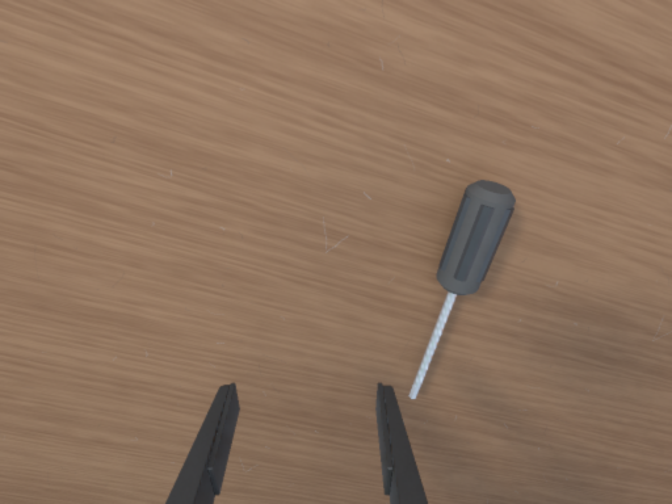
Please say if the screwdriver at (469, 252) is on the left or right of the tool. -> Right
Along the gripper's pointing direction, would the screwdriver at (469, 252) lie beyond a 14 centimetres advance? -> No
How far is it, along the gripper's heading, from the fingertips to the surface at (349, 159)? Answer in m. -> 0.076 metres
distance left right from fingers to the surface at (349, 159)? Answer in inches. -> 0.6 inches to the right
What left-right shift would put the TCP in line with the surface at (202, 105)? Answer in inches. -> 1.7 inches to the left
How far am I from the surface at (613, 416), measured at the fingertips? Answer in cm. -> 23.6 centimetres
